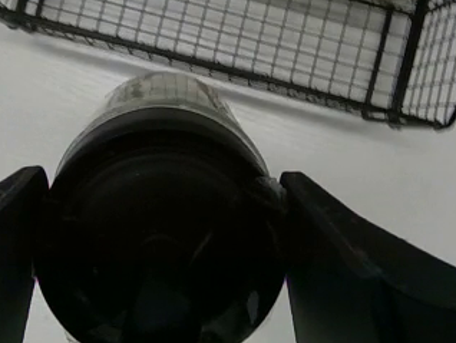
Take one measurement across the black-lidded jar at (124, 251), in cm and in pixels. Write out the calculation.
Real size ≈ 6.0 cm
Endpoints: (47, 305), (261, 158)
Size in pixels = sqrt((261 - 47)^2 + (305 - 158)^2) = 260 px
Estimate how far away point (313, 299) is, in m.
0.109
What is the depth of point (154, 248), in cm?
11.6
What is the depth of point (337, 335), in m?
0.091
